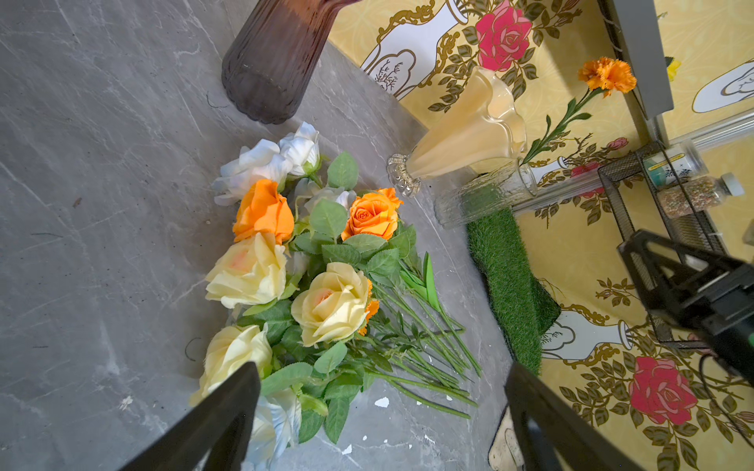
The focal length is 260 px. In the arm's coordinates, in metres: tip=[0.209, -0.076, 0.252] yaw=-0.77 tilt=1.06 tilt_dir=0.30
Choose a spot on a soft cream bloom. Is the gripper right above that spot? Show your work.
Soft cream bloom: pixel (247, 275)
Going straight down, the gripper lands at: (220, 359)
Offset right in the picture ~ -0.010 m (measured parallel to the ground, though from here the point appears right of the landing spot)
Offset up in the picture ~ 0.064 m
Picture right, in the arm's axes = (cos(yaw), sin(yaw)) = (cos(-0.77), sin(-0.77)) = (0.718, -0.696)
Picture up, in the arm's axes = (-sin(yaw), cos(yaw)) = (0.696, 0.718)
Move = offset right * picture right + offset up * picture up = -0.010 * (0.718, -0.696) + 0.064 * (0.696, 0.718) = (0.037, 0.053) m
Goal = tip + move = (0.209, -0.076) + (0.037, 0.053) = (0.246, -0.023) m
Distance to move = sqrt(0.037**2 + 0.053**2) = 0.065 m
Lined up (within 0.02 m)? 0.065 >= 0.02, so no
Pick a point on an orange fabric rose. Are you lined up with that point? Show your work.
Orange fabric rose: pixel (265, 214)
Going straight down, the gripper lands at: (220, 359)
Offset right in the picture ~ -0.002 m
Offset up in the picture ~ 0.125 m
Picture right, in the arm's axes = (cos(yaw), sin(yaw)) = (cos(-0.77), sin(-0.77)) = (0.718, -0.696)
Picture up, in the arm's axes = (-sin(yaw), cos(yaw)) = (0.696, 0.718)
Move = offset right * picture right + offset up * picture up = -0.002 * (0.718, -0.696) + 0.125 * (0.696, 0.718) = (0.086, 0.091) m
Goal = tip + move = (0.209, -0.076) + (0.086, 0.091) = (0.295, 0.015) m
Distance to move = sqrt(0.086**2 + 0.091**2) = 0.125 m
Lined up (within 0.02 m)? 0.125 >= 0.02, so no
